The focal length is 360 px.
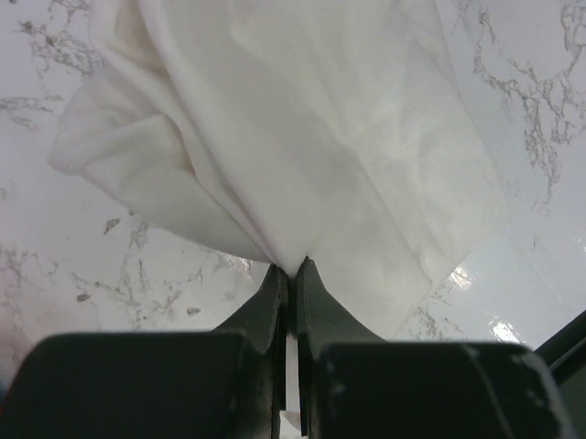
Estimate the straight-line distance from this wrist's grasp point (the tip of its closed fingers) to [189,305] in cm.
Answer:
16.6

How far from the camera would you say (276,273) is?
123 mm

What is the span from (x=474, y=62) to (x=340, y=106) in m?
0.12

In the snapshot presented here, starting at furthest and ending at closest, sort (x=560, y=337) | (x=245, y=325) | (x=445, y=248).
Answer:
(x=560, y=337), (x=445, y=248), (x=245, y=325)

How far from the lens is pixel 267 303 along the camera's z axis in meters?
0.10

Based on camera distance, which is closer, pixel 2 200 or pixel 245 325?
pixel 245 325

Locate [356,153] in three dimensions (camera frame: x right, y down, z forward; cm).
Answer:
(4.1, -4.7, 24.9)

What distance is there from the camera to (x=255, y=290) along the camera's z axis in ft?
0.94

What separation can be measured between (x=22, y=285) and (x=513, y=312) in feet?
1.30

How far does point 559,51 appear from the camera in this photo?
0.924ft

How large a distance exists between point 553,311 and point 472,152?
0.16m

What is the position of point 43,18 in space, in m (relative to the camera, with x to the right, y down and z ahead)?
(-0.182, -0.145, 0.255)

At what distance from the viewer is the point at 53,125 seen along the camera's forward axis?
0.862ft

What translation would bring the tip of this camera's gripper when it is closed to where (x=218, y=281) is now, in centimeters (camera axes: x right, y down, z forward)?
(-6.1, 2.9, 13.4)

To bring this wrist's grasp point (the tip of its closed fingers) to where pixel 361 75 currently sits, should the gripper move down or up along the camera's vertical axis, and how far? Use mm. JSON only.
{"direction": "up", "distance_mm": 121}

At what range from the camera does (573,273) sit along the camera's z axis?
303 millimetres

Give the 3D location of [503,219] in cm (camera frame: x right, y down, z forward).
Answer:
(16.8, -0.1, 29.2)

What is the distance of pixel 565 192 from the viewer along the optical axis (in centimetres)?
29.5

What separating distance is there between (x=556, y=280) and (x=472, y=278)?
76 mm

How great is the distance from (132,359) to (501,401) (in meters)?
0.03

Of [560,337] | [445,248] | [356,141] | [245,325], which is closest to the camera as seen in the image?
[245,325]

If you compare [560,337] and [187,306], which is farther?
[560,337]

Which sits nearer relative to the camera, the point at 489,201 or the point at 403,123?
the point at 403,123

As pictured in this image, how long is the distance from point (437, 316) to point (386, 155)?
14.3cm

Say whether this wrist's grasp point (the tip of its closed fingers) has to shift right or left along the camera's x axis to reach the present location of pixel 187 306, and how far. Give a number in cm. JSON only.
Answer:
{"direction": "left", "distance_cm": 8.6}

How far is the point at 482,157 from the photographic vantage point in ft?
0.92

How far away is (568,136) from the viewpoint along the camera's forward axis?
290 mm
